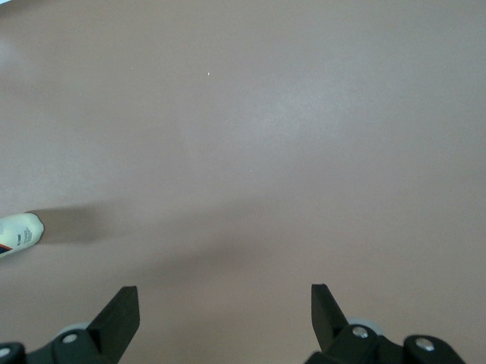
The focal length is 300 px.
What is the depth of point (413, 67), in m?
0.561
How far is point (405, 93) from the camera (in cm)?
56.6
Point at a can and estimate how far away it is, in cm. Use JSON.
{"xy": [19, 232], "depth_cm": 55.1}
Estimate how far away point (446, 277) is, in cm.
59.6
